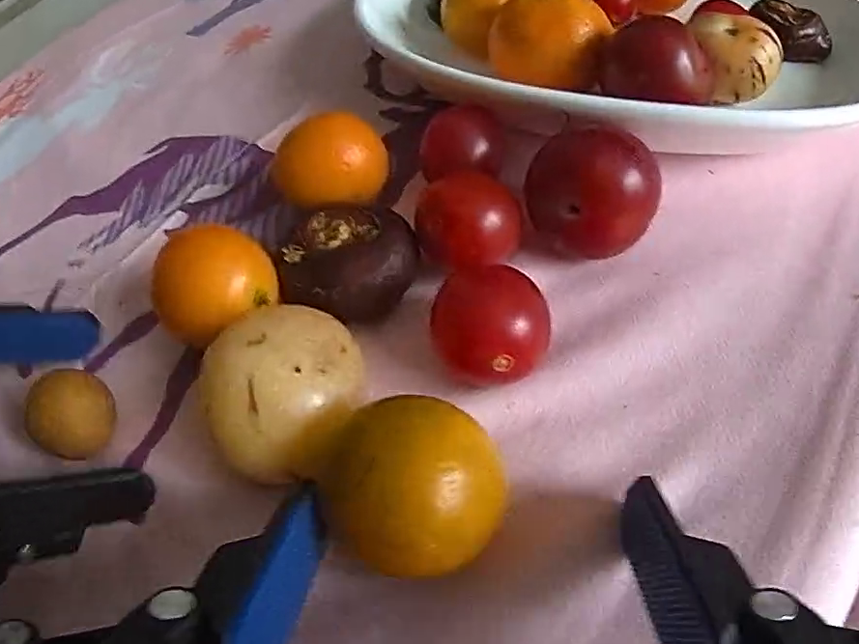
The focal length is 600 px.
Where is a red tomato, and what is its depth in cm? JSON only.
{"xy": [491, 326], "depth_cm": 13.4}
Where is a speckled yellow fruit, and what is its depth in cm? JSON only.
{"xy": [72, 413], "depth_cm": 13.1}
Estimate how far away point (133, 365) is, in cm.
16.3
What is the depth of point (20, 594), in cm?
11.4
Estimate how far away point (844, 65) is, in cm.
21.6
